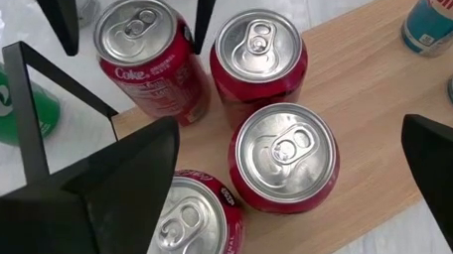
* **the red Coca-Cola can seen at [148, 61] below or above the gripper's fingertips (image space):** Above.
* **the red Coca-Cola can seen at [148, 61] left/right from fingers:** Left: 8.0 centimetres.
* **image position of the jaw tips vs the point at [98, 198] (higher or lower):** Higher.
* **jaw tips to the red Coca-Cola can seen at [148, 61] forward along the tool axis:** 9.4 centimetres.
